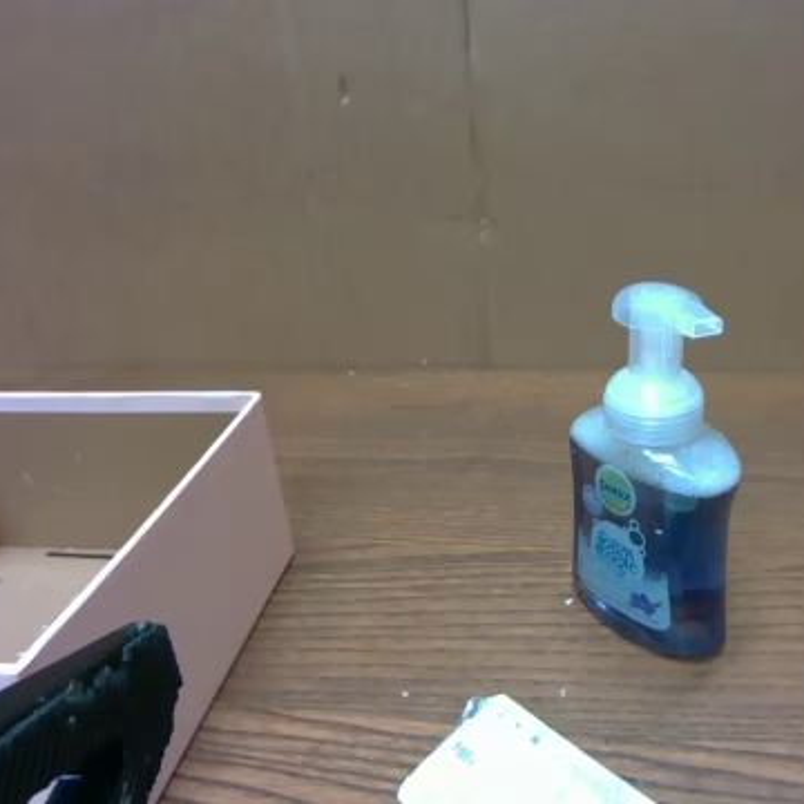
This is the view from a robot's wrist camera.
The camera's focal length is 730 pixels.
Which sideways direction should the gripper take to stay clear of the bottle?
left
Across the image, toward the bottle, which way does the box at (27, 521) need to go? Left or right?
right
